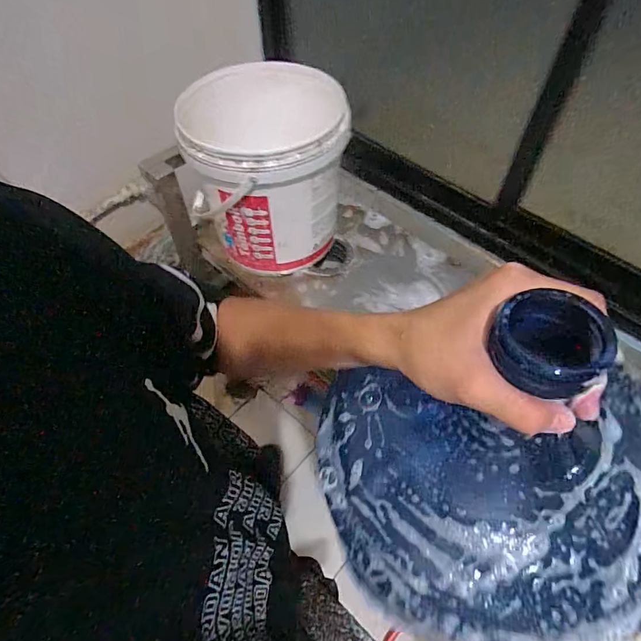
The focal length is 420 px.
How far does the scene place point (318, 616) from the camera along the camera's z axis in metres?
1.202

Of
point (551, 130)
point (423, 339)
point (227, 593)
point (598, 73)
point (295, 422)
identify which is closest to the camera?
point (423, 339)

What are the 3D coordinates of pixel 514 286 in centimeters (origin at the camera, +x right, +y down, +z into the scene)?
(10.4, -1.9, 22.8)

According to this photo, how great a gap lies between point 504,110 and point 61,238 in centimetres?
78.0

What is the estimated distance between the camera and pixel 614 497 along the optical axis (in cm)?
25.9

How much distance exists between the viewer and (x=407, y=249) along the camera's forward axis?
0.965 metres

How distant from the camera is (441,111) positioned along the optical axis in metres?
0.842

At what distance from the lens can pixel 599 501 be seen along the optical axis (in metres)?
0.256

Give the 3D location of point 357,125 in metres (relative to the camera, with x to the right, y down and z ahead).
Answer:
(0.086, -0.462, 0.988)

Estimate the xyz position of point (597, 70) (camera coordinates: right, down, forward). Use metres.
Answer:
(0.421, -0.381, 0.637)

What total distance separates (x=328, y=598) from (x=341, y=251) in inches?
38.74

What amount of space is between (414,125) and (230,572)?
87.8 centimetres

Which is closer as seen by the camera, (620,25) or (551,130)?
(620,25)

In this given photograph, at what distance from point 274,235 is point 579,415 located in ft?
2.181

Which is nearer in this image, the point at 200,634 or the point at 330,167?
the point at 200,634

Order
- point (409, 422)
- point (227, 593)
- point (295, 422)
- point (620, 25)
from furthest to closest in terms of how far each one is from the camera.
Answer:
point (295, 422) → point (620, 25) → point (227, 593) → point (409, 422)

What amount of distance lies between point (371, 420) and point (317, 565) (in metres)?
1.166

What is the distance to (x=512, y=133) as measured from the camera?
0.801 metres

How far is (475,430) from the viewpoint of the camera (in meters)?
0.258

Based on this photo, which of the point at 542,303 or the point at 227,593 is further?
the point at 227,593

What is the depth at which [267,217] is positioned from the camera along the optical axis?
0.775 m

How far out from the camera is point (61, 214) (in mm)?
275

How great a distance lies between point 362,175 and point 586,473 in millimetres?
948
